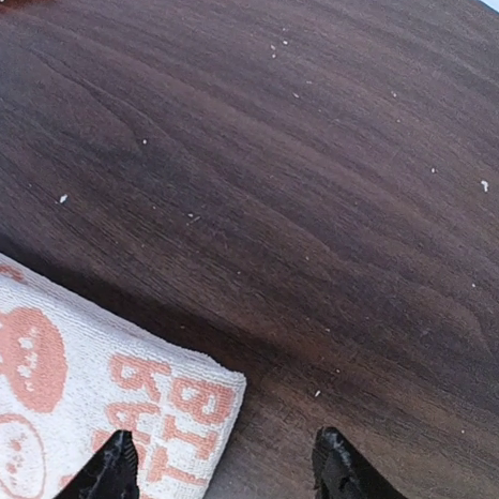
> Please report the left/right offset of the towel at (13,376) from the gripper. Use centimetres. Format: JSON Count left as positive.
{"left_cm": 10.1}
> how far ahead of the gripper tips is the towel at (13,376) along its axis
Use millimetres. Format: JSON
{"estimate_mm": 49}
